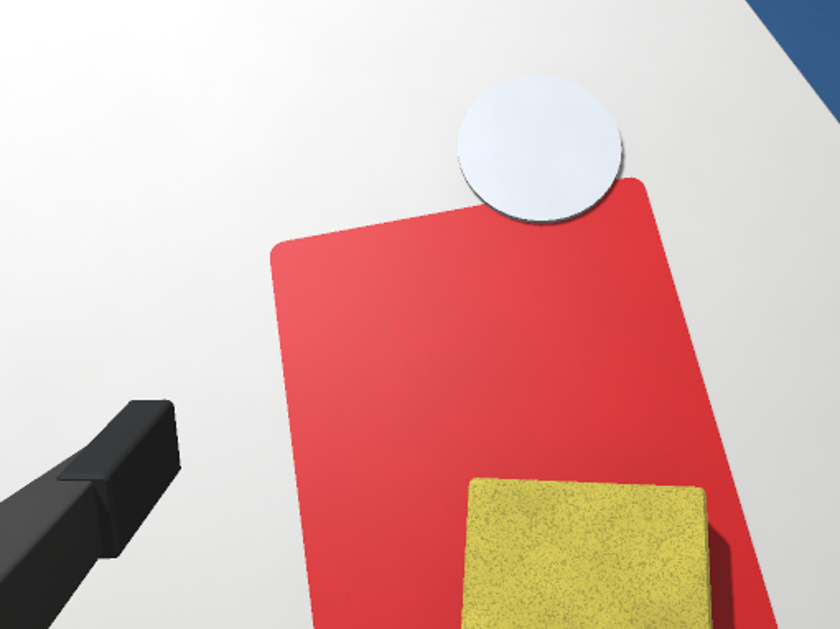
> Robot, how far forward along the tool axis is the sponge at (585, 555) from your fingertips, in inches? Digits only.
8.8
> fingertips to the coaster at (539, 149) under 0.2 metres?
No.
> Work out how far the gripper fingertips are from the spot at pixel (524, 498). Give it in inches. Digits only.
11.2
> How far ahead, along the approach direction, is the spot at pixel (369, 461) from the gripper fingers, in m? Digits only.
0.282
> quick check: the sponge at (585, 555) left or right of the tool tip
right
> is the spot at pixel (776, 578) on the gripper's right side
Yes.
